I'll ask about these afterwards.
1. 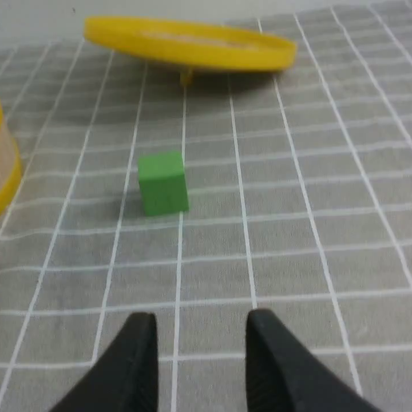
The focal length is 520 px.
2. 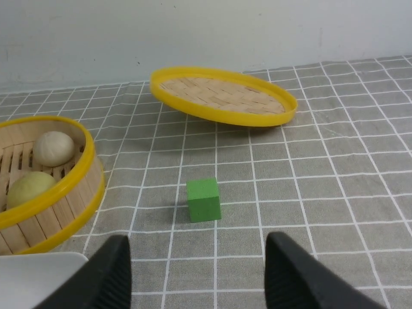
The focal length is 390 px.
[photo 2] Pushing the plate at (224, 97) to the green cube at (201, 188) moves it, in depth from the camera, closer
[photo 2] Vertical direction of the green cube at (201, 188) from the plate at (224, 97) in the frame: down
